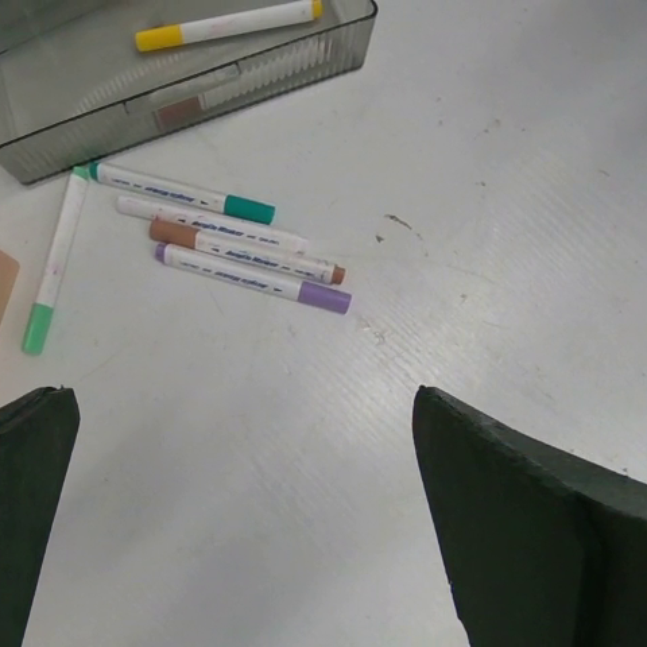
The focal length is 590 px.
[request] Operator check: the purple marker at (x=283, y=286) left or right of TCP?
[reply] right
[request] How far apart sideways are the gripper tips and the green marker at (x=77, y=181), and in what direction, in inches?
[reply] left by 4.3 inches
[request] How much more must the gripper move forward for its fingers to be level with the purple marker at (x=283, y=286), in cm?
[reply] ~16.5 centimetres
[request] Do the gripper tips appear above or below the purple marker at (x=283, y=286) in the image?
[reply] below
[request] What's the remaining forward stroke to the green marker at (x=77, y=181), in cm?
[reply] ~23.2 centimetres
